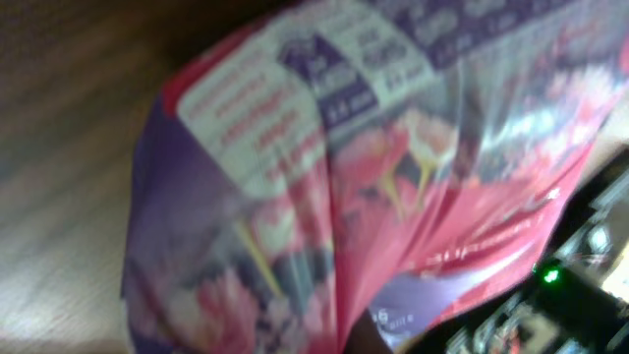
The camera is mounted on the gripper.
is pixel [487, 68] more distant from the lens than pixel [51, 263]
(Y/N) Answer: N
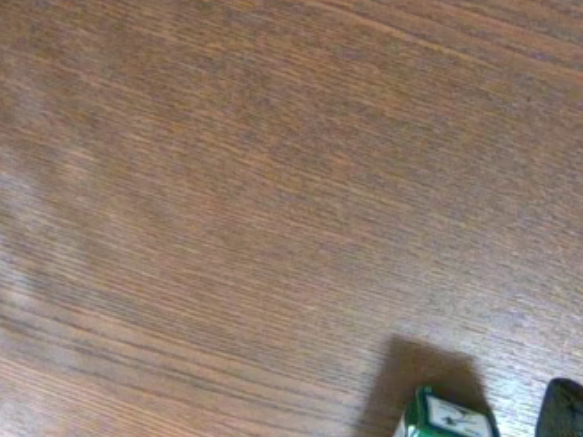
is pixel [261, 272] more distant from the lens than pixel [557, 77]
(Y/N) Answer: Y
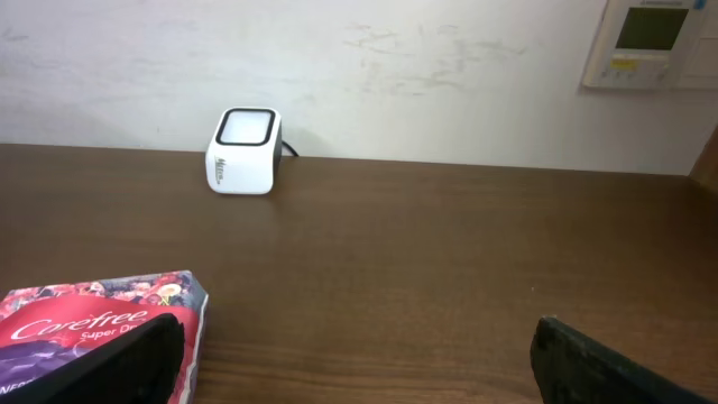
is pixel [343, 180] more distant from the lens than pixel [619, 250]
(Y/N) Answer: Y
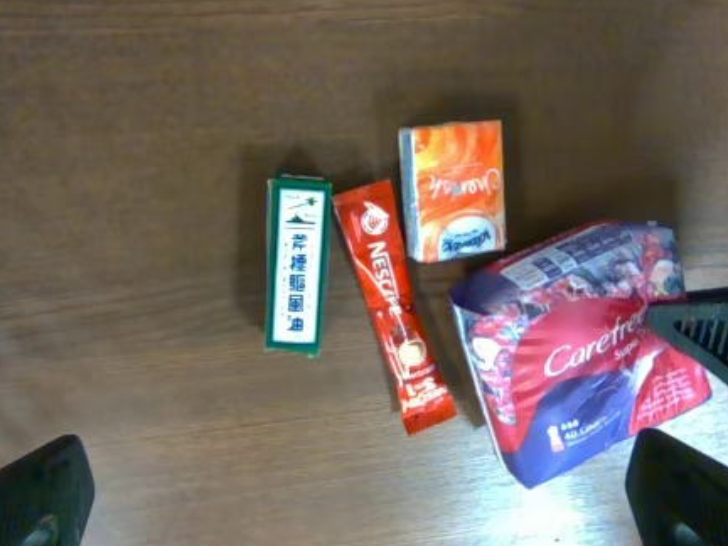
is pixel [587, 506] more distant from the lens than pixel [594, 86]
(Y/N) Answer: Y
